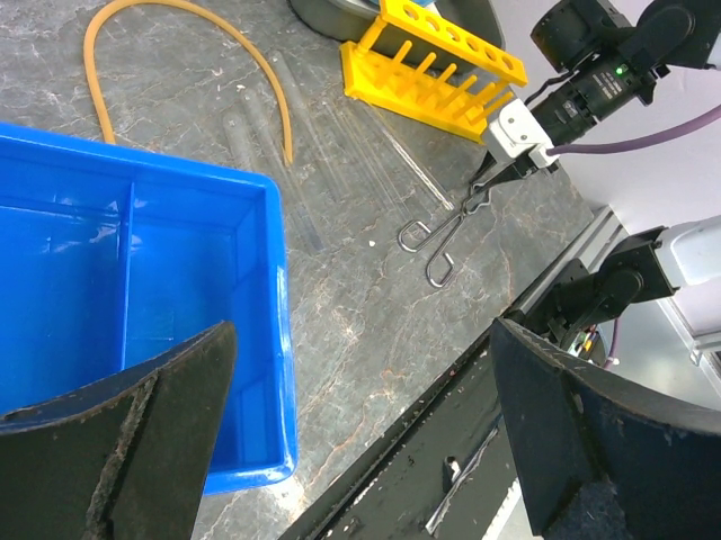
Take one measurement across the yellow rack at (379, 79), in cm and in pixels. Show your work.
Real size ≈ 11.8 cm
Opposite edges: (406, 116), (454, 25)
Apparent size = √((454 - 406)² + (116 - 25)²) = 103 px
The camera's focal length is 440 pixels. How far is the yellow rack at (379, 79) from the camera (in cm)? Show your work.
Distance from the camera = focal length × real size / apparent size = 440 × 11.8 / 103 = 50.4 cm
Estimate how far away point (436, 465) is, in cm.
40.1
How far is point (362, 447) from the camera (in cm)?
37.1
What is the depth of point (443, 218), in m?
0.531
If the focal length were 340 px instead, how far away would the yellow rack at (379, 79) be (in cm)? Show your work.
Distance from the camera = focal length × real size / apparent size = 340 × 11.8 / 103 = 39.0 cm
